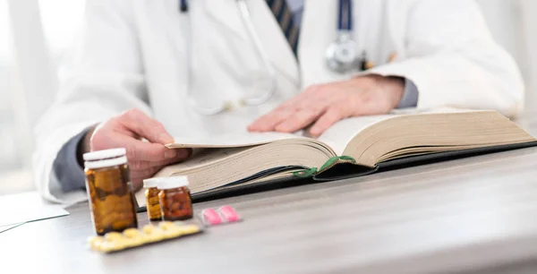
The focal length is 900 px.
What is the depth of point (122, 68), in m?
1.386
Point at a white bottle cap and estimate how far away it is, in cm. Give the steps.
Pixel: (104, 154)
Opposite edges: (83, 157), (126, 151)
Apparent size = √((126 − 83)² + (157 − 151)²) = 43 px
True size ≈ 3.5 cm
Distance = focal length × true size ÷ apparent size = 900 × 3.5 ÷ 43 = 73.3 cm
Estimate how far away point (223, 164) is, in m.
0.859
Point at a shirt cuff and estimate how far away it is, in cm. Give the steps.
Pixel: (70, 166)
Opposite edges: (67, 192), (72, 137)
Apparent size = √((72 − 67)² + (192 − 137)²) = 55 px
True size ≈ 6.3 cm
Distance = focal length × true size ÷ apparent size = 900 × 6.3 ÷ 55 = 103.1 cm
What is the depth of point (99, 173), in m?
0.740
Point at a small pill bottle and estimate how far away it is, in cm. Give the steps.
Pixel: (109, 191)
Opposite edges: (103, 150), (116, 231)
Apparent size = √((116 − 103)² + (231 − 150)²) = 82 px
True size ≈ 6.7 cm
Distance = focal length × true size ÷ apparent size = 900 × 6.7 ÷ 82 = 73.5 cm
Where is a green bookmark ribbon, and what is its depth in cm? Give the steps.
Pixel: (323, 167)
Opposite edges: (295, 175), (351, 157)
Apparent size = √((351 − 295)² + (175 − 157)²) = 59 px
True size ≈ 5.6 cm
Distance = focal length × true size ÷ apparent size = 900 × 5.6 ÷ 59 = 85.4 cm
